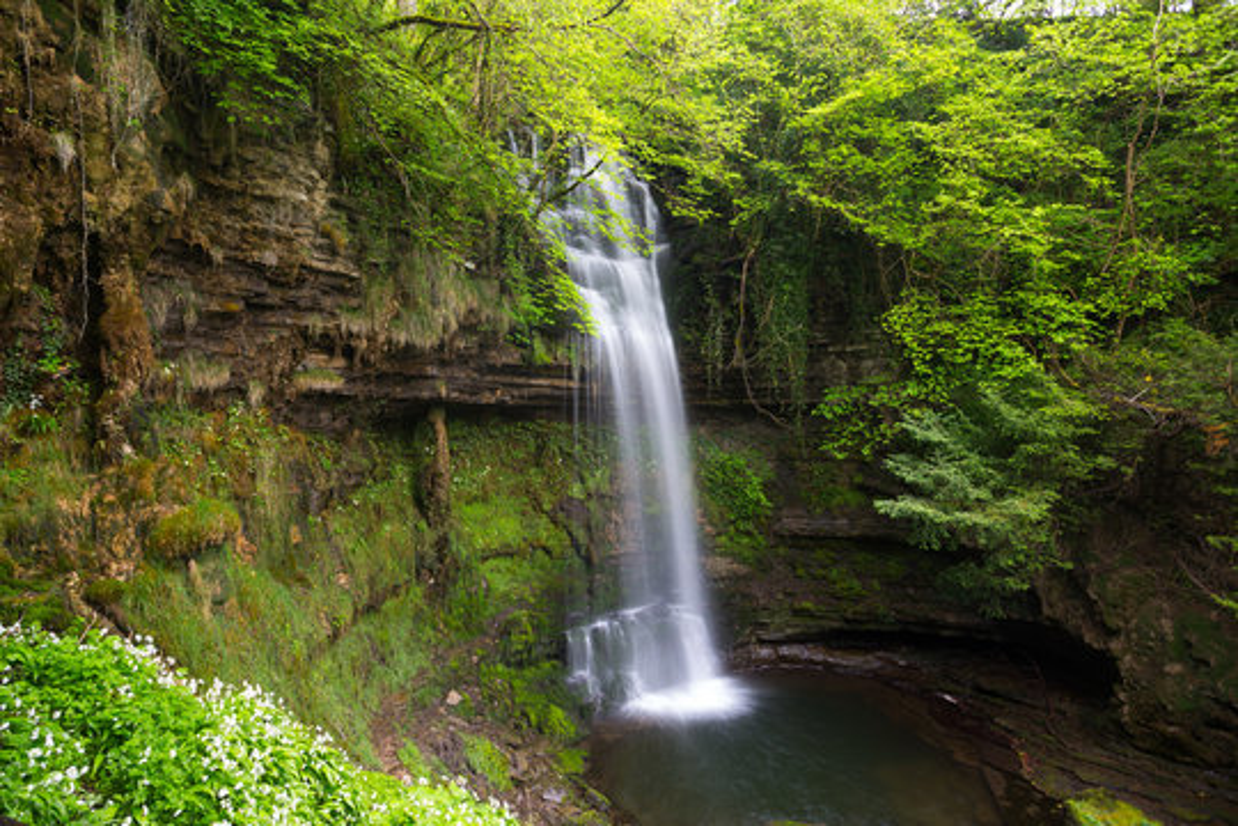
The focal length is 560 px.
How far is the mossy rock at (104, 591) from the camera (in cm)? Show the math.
Opposite edges: (83, 591), (126, 591)
Real size ~ 31.1 cm
Size in the image = 126 - 83 = 43 px
Depth = focal length * real size / size in the image = 560 * 31.1 / 43 = 405.0 cm
